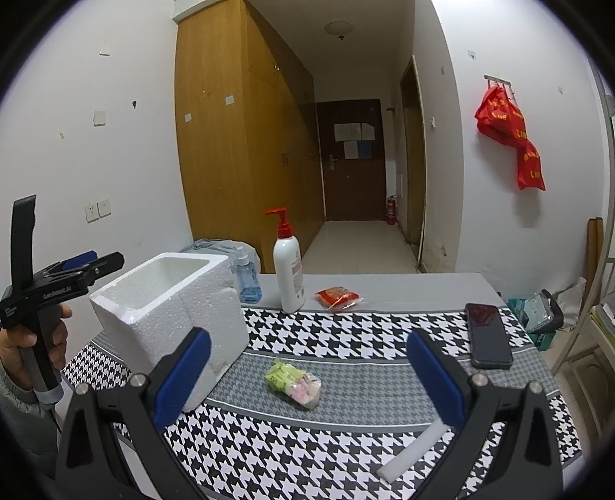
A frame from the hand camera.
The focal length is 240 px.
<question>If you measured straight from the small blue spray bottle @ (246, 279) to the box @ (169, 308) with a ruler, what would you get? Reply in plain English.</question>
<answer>About 27.0 centimeters.</answer>
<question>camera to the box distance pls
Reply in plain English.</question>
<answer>Roughly 22.6 centimeters.</answer>
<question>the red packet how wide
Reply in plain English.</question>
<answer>I'd say 7.4 centimeters.</answer>
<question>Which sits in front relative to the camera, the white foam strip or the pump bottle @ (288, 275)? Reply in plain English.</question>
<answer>The closer one is the white foam strip.</answer>
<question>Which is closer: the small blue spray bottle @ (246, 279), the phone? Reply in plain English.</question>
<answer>The phone, I think.</answer>
